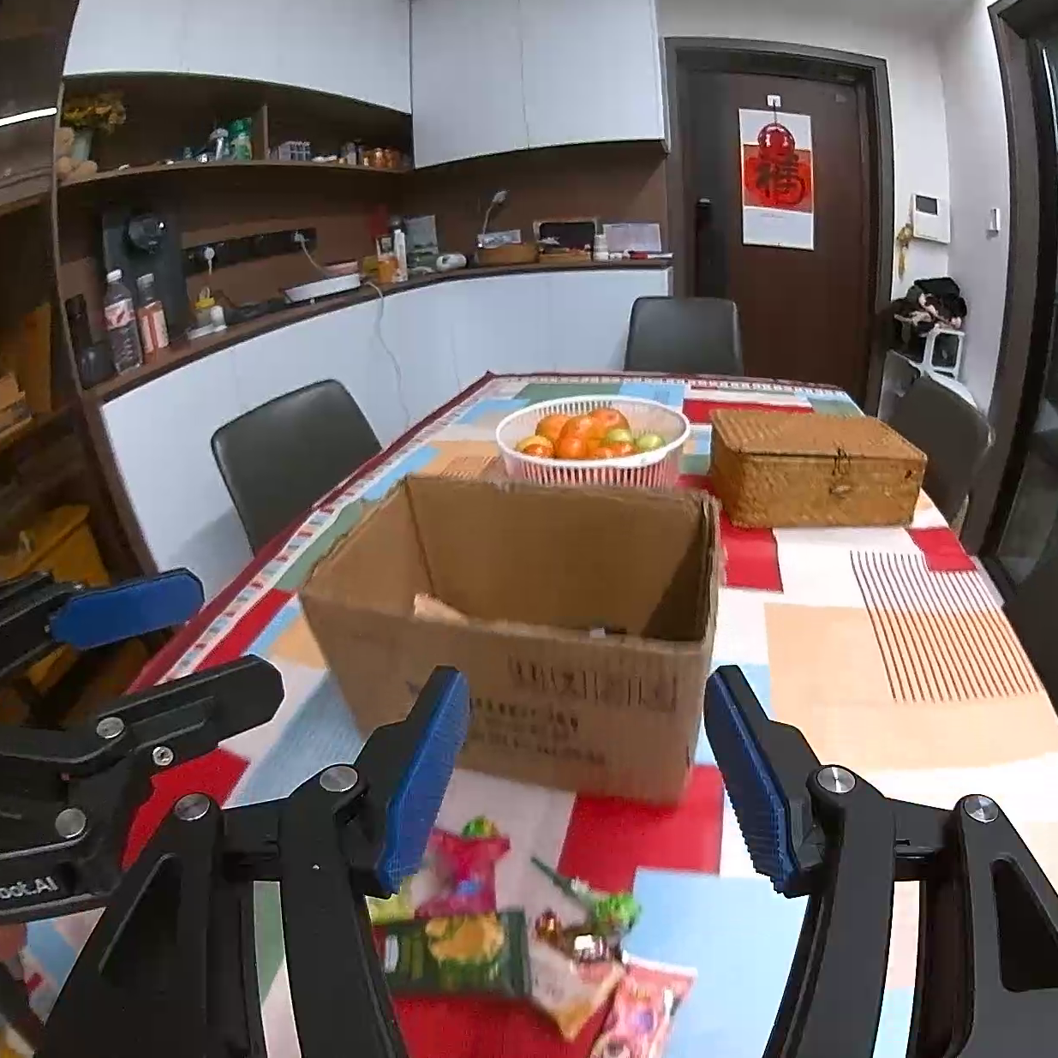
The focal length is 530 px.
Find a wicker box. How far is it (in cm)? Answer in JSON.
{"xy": [780, 468], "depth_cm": 54.2}
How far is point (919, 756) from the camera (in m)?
0.303
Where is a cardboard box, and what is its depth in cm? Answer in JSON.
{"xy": [537, 568], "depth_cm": 39.5}
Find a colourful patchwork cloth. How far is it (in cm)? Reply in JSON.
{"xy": [870, 638], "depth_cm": 41.3}
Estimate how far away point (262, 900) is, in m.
0.226
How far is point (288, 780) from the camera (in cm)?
31.2
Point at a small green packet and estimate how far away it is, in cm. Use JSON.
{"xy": [481, 955], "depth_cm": 19.4}
